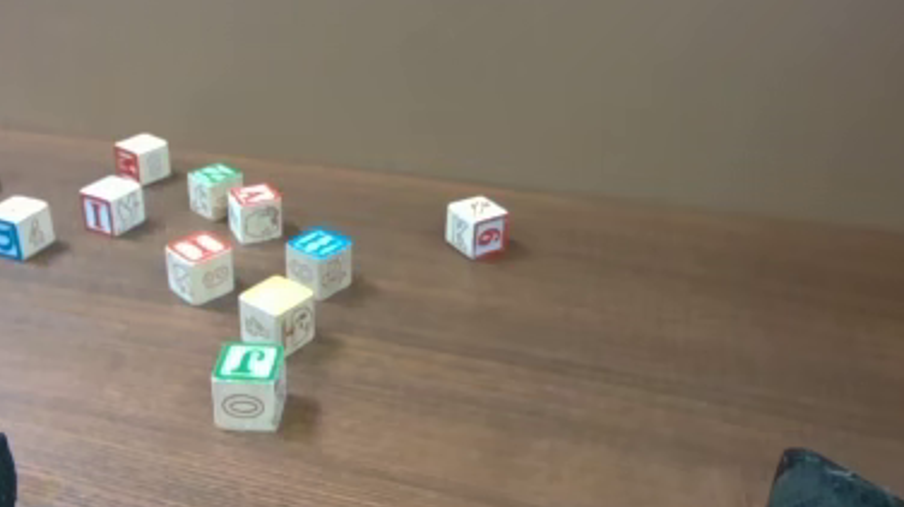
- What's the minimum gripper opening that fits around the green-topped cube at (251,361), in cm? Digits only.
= 3.3
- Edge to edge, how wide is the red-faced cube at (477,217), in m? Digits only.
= 0.040
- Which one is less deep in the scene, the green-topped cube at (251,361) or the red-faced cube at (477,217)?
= green-topped cube
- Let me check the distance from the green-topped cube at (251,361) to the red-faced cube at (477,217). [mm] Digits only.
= 205
